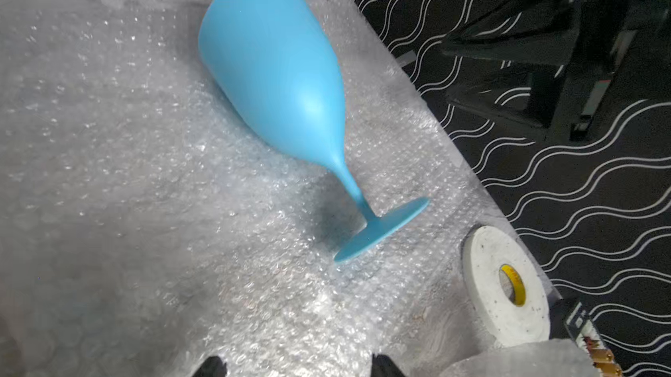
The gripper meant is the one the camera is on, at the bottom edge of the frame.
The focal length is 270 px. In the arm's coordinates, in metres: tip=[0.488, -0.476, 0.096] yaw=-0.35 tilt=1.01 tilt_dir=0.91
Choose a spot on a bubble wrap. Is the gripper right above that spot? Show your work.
Bubble wrap: pixel (275, 327)
Going straight down, the gripper lands at: (247, 374)
Offset right in the picture ~ 0.016 m
Offset up in the picture ~ 0.024 m
Picture right, in the arm's axes = (cos(yaw), sin(yaw)) = (cos(-0.35), sin(-0.35)) = (0.939, -0.343)
Picture up, in the arm's axes = (-sin(yaw), cos(yaw)) = (0.343, 0.939)
Move = offset right * picture right + offset up * picture up = 0.016 * (0.939, -0.343) + 0.024 * (0.343, 0.939) = (0.023, 0.017) m
Target = tip + move = (0.488, -0.476) + (0.023, 0.017) = (0.511, -0.459) m
Length of the move = sqrt(0.023**2 + 0.017**2) = 0.029 m
Lined up (within 0.02 m)? 0.029 >= 0.02, so no
